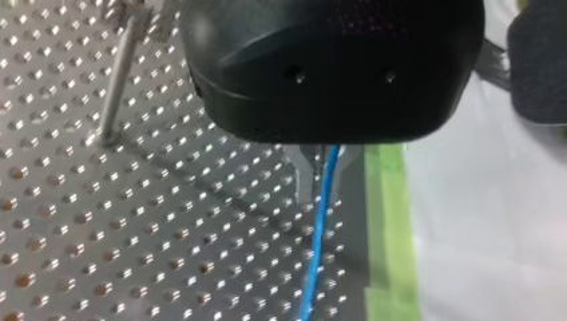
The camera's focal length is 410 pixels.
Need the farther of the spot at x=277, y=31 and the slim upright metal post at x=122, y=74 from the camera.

The slim upright metal post at x=122, y=74.

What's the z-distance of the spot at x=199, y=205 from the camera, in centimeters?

28.9 cm.

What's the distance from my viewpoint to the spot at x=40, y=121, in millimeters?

259 mm.

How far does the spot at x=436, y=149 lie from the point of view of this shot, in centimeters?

45.5 cm.

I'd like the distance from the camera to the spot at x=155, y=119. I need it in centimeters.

29.9 cm.

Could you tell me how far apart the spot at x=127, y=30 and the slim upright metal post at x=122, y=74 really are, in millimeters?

34 mm.

